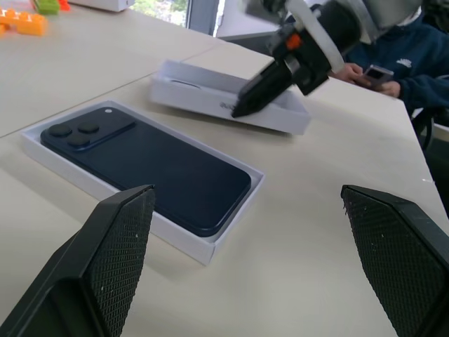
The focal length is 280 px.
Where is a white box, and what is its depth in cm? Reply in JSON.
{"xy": [181, 86], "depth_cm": 29.5}
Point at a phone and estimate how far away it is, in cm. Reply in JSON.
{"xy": [374, 78], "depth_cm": 87.6}
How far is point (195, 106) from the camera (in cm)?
30.8
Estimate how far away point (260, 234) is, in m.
0.21
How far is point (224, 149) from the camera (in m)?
0.28
